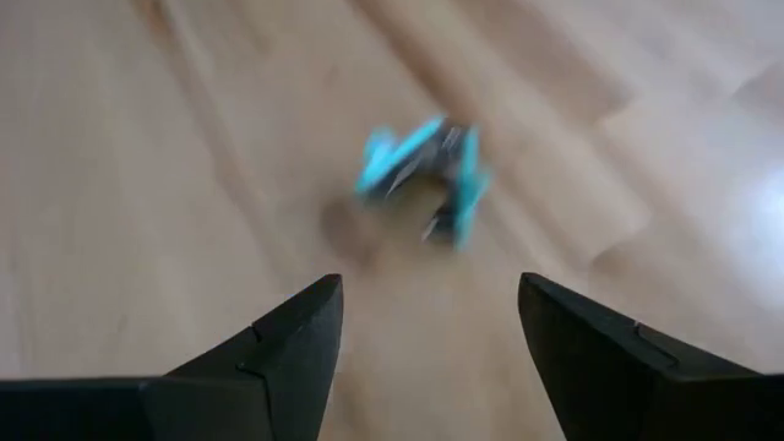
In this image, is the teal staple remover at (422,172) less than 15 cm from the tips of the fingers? Yep
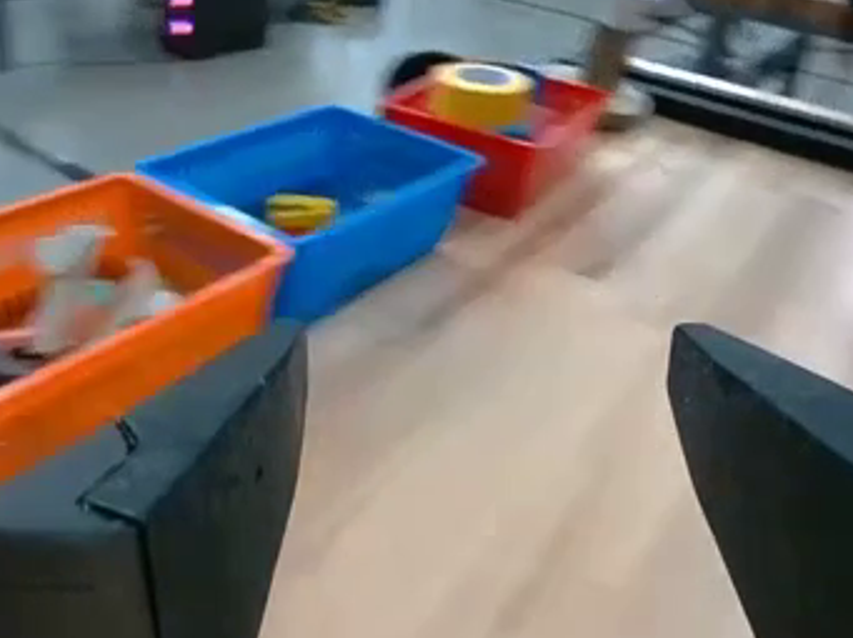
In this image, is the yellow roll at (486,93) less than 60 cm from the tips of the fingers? Yep
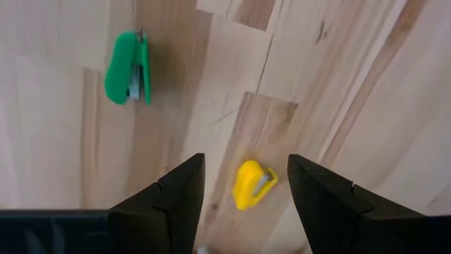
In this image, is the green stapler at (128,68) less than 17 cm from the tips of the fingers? Yep
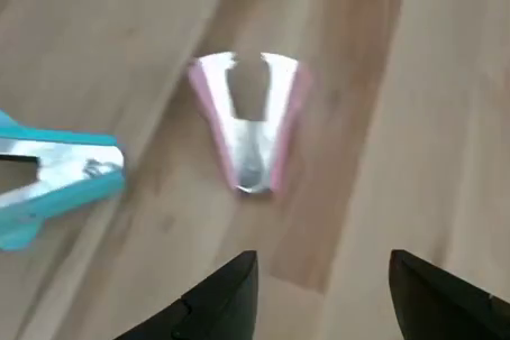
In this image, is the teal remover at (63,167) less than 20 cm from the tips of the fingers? Yep
